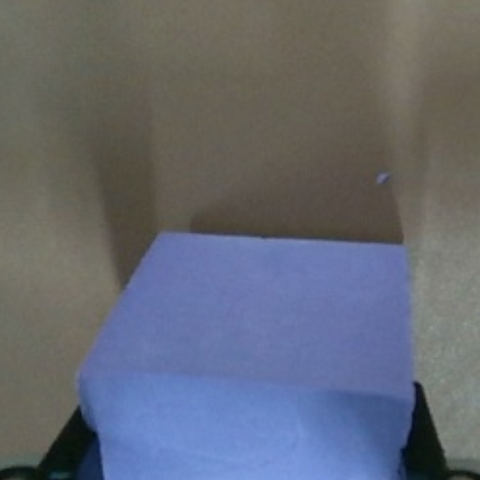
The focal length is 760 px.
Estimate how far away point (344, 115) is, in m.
0.17
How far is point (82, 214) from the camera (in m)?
0.19
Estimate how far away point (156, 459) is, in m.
0.13
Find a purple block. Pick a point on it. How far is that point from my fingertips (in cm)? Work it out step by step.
Where the fingertips would meet: at (256, 446), depth ≈ 16.4 cm
Purple block: at (247, 372), depth ≈ 12.9 cm
Ahead = object depth − fingertip depth = 12.9 − 16.4 = -3.5 cm
Right of the fingertips ≈ 0.1 cm
Down from the fingertips ≈ -2.6 cm
Straight-line distance = √(ahead² + right² + down²) = √((-3.5)² + 0.1² + (-2.6)²) = 4.4 cm
